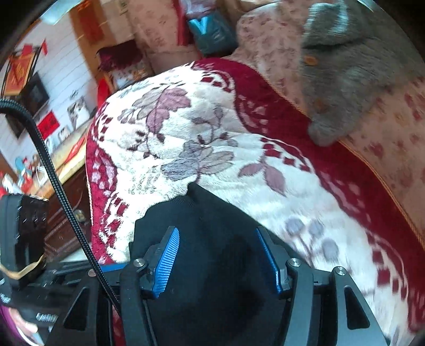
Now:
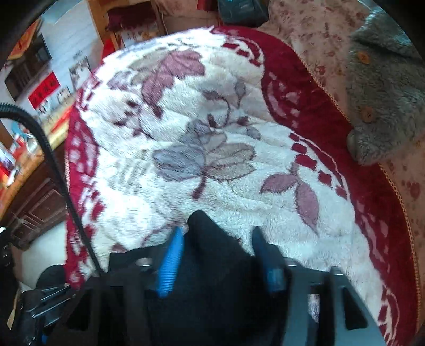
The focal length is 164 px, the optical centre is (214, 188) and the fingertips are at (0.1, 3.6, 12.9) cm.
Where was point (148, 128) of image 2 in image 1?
[155, 150]
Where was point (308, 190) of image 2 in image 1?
[274, 170]
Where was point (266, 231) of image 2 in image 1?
[244, 198]
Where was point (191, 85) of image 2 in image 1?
[182, 115]
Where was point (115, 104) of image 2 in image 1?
[127, 134]
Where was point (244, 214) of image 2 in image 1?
[228, 190]
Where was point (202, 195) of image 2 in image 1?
[198, 183]
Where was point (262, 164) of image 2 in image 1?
[238, 160]
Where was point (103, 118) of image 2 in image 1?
[118, 146]
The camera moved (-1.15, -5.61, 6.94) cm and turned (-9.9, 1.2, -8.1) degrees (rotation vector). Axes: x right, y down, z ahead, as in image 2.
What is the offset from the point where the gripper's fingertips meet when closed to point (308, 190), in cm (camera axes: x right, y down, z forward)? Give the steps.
Same point in image 1: (274, 170)
Lens distortion: large, but it has little effect on this depth
With the camera's turn undone = (274, 170) rotated by (9.9, -1.2, 8.1) degrees = (276, 150)
Disparity in y = 150 - 190 = -40 px
Pixels from centre = 150 - 188 = -38 px
Depth = (focal length * move down - pixels from centre * move ahead) / disparity = (164 * (-5.61) - (-38) * 6.94) / (-40) = (-920.04 - (-263.72)) / (-40) = -656.32 / (-40) = 16.4 cm
Right of the camera ≈ 10.7 cm
Down from the camera ≈ 0.2 cm
Offset = (right, down, depth) - fingertips = (10.7, 0.2, 16.4) - (0.1, 3.6, 12.9) = (10.6, -3.4, 3.5) cm
Is that point where the fingertips would close? no
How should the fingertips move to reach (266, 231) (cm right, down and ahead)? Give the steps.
Same point in image 1: (244, 198)
Lens distortion: small
With the camera's turn undone = (244, 198) rotated by (9.9, -1.2, 8.1) degrees = (241, 174)
Disparity in y = 174 - 231 = -57 px
Pixels from centre = 174 - 188 = -14 px
Depth = (focal length * move down - pixels from centre * move ahead) / disparity = (164 * (-5.61) - (-14) * 6.94) / (-57) = (-920.04 - (-97.16)) / (-57) = -822.88 / (-57) = 14.4 cm
Right of the camera ≈ 4.8 cm
Down from the camera ≈ 4.0 cm
Offset = (right, down, depth) - fingertips = (4.8, 4.0, 14.4) - (0.1, 3.6, 12.9) = (4.7, 0.4, 1.5) cm
Is that point where the fingertips would close? maybe
